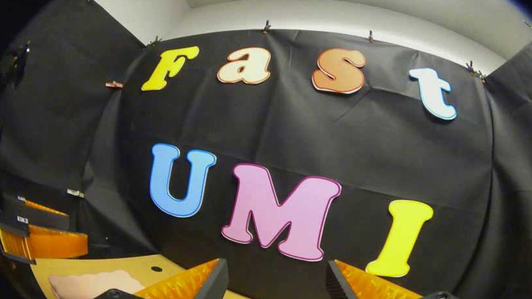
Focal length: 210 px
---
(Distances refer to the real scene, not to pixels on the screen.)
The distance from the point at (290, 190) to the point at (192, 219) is 40.5 centimeters.
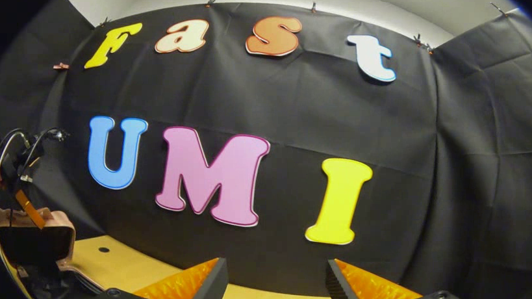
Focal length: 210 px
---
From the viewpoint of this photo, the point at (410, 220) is 55.2 centimeters away.
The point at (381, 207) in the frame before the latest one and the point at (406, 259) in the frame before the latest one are 22.7 centimeters apart.
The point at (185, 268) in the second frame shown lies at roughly 62.6 centimeters from the camera.
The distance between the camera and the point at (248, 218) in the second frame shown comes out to 59.2 centimeters.
